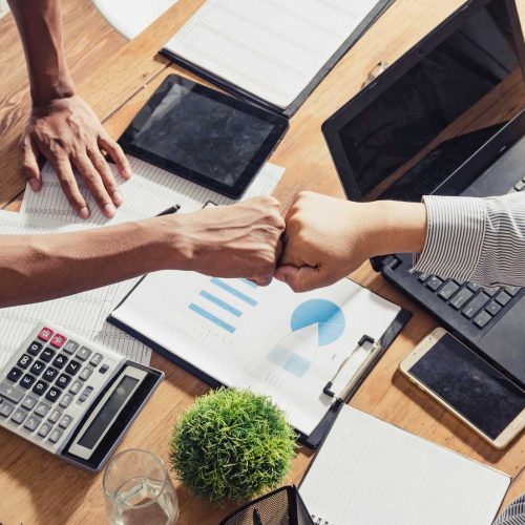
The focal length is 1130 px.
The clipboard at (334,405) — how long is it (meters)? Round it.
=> around 0.3 metres
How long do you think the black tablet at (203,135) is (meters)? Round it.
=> around 0.2 metres
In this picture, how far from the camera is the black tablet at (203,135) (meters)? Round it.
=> around 1.6 metres
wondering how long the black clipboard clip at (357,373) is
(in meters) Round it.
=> around 0.1 metres
